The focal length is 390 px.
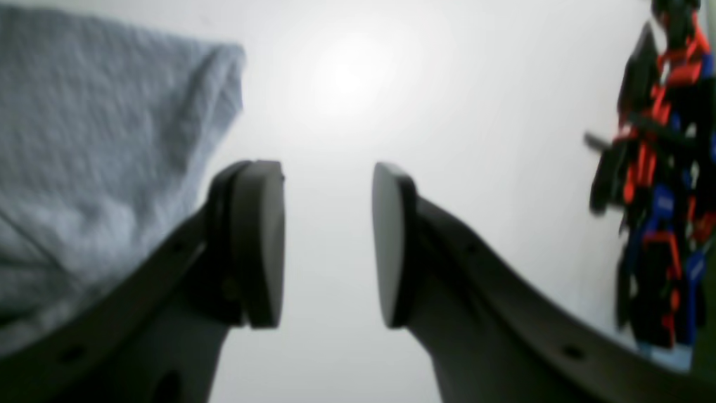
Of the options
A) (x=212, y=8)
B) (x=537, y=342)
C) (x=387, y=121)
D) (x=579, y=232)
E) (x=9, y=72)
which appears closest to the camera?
(x=537, y=342)

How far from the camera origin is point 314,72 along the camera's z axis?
25.4 centimetres

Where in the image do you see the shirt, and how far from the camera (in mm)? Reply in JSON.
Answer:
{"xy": [17, 141], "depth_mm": 149}

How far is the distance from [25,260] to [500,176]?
0.359 metres

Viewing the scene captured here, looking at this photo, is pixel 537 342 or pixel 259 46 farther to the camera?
pixel 259 46

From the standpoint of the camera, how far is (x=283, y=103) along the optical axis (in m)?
0.240

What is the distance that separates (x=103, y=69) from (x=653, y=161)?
21.82 inches

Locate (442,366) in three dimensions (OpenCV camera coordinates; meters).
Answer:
(0.018, 0.036, 0.085)

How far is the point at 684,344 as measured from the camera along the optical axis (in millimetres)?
511

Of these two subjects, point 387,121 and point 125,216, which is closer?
point 125,216

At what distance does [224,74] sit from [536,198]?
337 millimetres

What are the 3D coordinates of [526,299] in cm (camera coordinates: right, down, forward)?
(2.8, 1.7, 6.7)

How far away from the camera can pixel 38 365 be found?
4.8 cm

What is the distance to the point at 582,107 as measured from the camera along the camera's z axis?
0.477 meters

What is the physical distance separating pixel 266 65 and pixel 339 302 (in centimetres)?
16.1

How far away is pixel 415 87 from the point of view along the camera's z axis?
312 mm

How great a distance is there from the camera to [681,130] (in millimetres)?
538

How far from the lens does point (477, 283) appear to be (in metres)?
0.070
